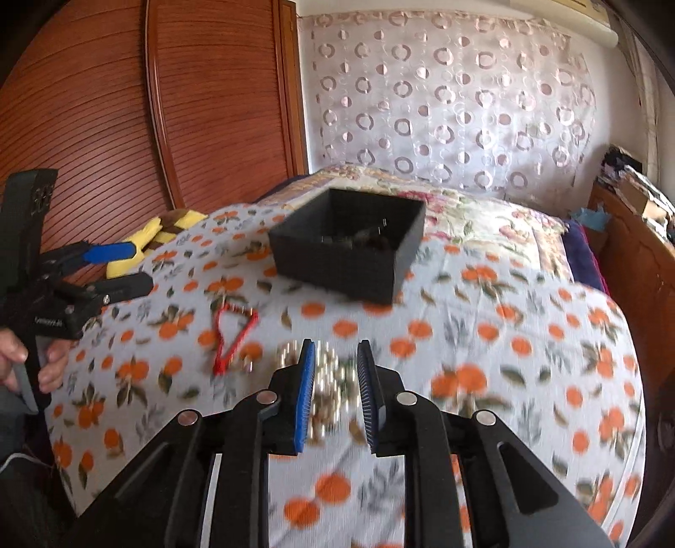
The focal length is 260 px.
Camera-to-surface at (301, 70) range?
1.689 m

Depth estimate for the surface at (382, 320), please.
0.218 m

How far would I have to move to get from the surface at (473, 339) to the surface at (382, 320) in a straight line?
0.080 m

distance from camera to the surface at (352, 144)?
1.986 m

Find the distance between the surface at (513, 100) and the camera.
1.147 m

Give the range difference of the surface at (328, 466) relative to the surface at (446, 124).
-1.408 m

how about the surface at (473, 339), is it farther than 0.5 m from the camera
no

